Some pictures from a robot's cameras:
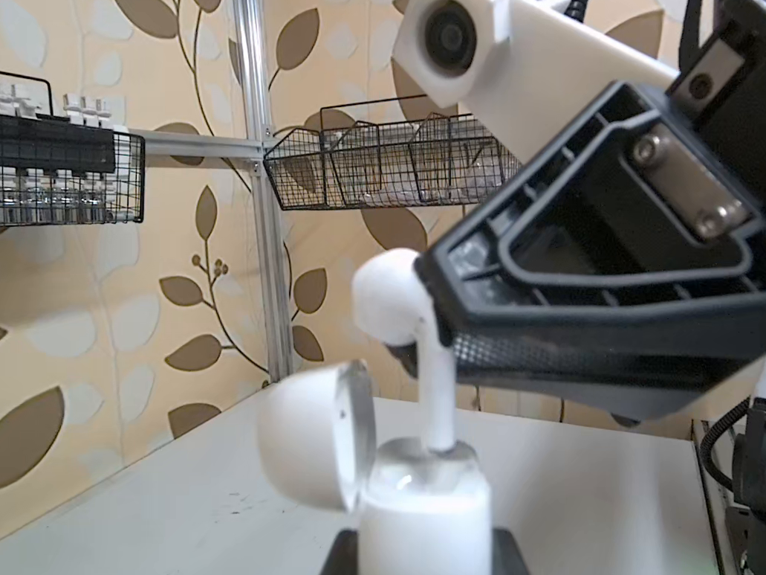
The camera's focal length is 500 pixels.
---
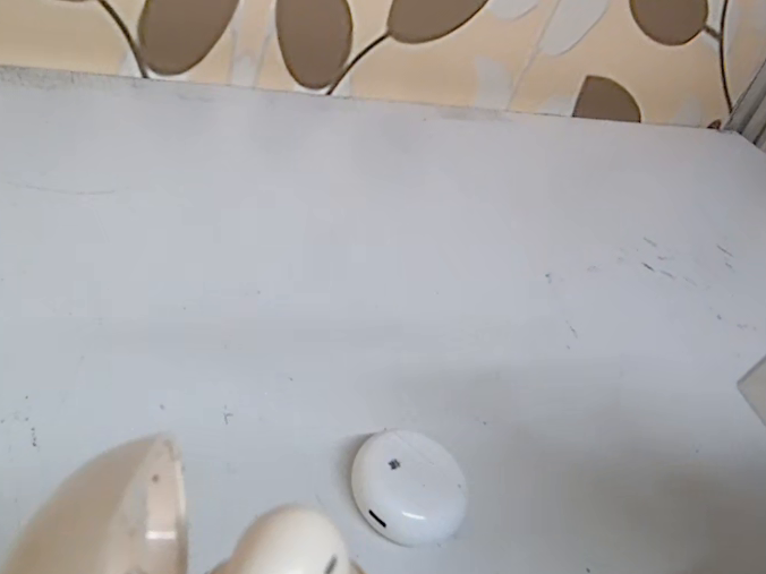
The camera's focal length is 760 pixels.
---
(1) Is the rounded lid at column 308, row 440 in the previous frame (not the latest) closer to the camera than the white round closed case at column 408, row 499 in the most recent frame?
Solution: yes
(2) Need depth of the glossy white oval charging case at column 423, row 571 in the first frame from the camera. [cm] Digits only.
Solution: 6.7
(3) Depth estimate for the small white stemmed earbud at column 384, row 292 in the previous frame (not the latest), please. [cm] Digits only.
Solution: 8.6
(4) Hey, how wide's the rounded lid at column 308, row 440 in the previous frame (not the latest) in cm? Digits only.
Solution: 2.0
